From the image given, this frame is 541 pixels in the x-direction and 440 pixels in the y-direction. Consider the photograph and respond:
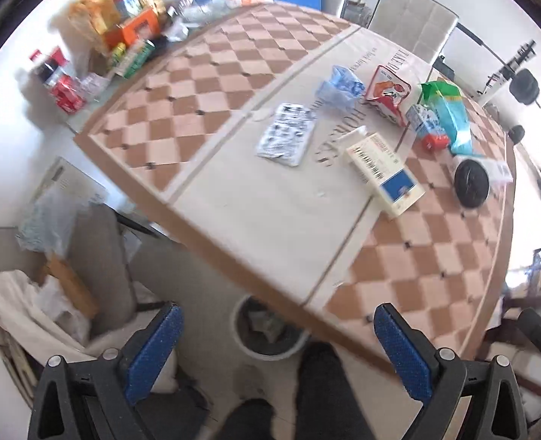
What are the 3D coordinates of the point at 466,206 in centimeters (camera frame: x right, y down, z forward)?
(30.3, -2.9, 26.6)

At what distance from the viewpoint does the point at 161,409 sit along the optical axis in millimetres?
539

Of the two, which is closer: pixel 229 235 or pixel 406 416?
pixel 229 235

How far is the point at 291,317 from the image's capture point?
245 mm

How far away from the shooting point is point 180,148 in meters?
0.302

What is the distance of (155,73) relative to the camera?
1.204 ft

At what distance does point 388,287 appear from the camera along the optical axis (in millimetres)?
241

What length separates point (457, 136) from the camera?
0.921 feet

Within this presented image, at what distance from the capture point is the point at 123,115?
0.334 meters

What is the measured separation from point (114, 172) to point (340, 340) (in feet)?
1.285

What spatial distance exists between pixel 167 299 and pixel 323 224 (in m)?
0.912

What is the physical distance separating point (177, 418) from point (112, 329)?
1.384ft

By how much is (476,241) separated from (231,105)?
1.426 feet

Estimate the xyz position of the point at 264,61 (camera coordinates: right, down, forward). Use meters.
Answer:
(-0.013, -0.296, 0.360)

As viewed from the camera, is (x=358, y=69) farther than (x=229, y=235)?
Yes

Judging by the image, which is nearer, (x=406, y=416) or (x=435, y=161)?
(x=435, y=161)

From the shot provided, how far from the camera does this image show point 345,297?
9.42 inches

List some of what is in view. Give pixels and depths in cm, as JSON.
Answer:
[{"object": "bin", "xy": [270, 334], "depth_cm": 76.1}, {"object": "flat carton", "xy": [385, 171], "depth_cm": 27.3}, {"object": "foil pill sheet", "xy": [287, 133], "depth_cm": 30.4}, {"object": "worktop", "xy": [260, 222], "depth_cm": 26.7}, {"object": "crumpled blue wrapper", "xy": [339, 87], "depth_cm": 30.5}]
